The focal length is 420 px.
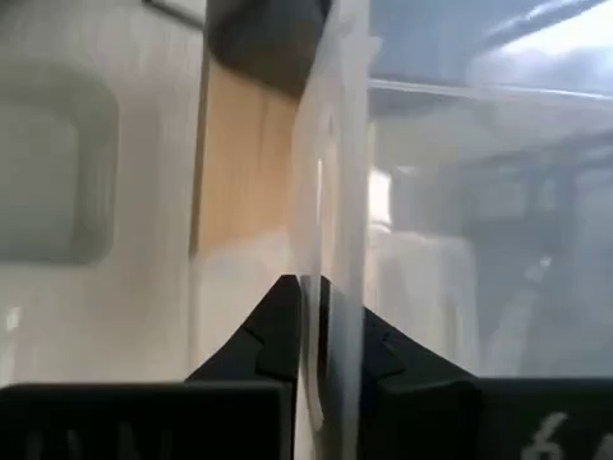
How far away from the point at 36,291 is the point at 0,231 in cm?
5.7

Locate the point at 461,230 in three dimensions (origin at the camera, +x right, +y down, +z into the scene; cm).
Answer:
(13.5, 0.1, 37.6)

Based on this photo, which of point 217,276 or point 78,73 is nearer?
point 217,276

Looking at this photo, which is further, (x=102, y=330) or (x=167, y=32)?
(x=167, y=32)

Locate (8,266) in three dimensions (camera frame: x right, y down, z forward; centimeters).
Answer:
(-24.4, 3.0, 32.1)

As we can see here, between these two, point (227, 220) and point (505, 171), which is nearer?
point (227, 220)

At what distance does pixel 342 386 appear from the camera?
0.254 ft

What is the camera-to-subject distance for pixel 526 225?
386mm

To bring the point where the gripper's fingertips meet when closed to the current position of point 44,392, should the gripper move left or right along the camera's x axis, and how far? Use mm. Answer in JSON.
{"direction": "left", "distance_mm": 24}

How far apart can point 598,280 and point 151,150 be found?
1.450ft

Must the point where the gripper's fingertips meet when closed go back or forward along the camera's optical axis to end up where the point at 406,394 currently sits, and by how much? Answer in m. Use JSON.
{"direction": "back", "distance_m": 0.055}

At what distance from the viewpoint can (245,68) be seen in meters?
0.311

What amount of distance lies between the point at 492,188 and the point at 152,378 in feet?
1.194

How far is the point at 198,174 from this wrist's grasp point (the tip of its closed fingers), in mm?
209

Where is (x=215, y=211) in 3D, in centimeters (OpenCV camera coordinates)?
(-6.6, -1.3, 29.6)

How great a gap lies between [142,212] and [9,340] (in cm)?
15.9

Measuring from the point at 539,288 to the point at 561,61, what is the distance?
0.199m

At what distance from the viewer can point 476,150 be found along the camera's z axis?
374 mm

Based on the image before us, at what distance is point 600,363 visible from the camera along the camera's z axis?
0.389m

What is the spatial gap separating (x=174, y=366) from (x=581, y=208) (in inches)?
16.31

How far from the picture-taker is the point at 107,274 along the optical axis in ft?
1.239

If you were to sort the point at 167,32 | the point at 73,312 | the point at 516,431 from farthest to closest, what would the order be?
the point at 167,32, the point at 73,312, the point at 516,431

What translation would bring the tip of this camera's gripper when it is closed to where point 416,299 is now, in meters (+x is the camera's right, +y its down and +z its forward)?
(0.091, 0.040, 0.253)

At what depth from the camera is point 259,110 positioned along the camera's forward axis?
1.115ft

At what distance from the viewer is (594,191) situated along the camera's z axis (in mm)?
395

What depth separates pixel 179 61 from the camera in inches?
17.82

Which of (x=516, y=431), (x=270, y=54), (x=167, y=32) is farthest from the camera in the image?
(x=167, y=32)
